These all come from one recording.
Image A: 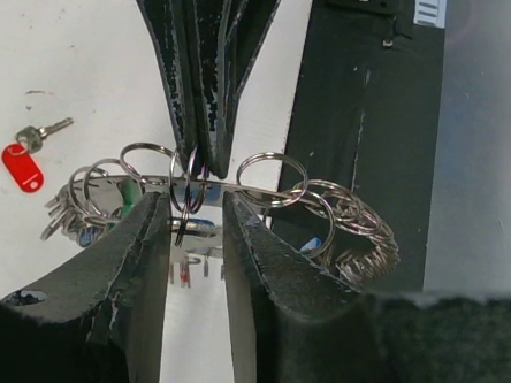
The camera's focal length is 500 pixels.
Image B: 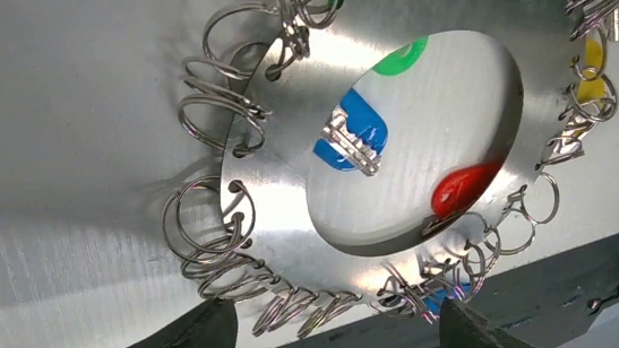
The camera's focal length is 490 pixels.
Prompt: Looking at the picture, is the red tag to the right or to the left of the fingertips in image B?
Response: right

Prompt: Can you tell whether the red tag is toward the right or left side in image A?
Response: left

